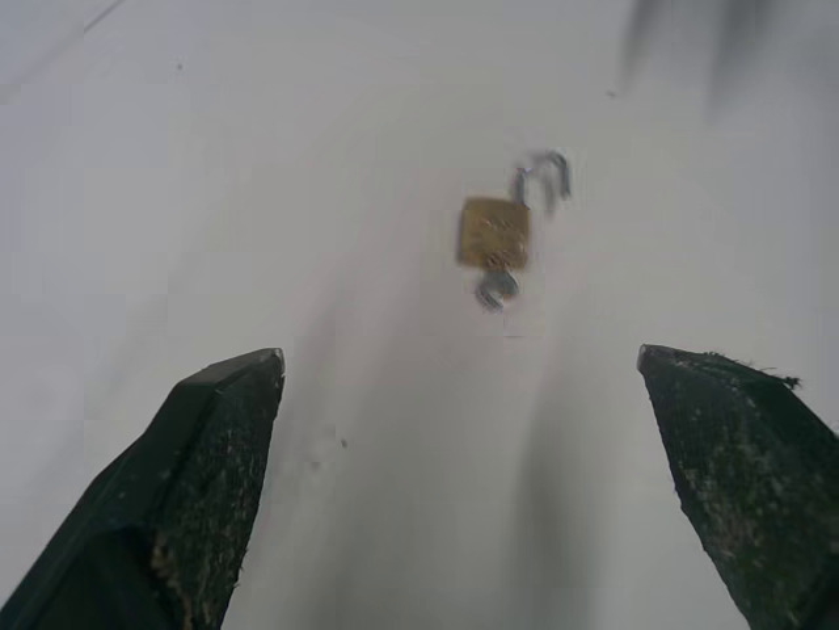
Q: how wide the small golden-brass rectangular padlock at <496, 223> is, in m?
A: 0.024 m
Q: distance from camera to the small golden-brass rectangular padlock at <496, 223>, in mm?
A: 185 mm
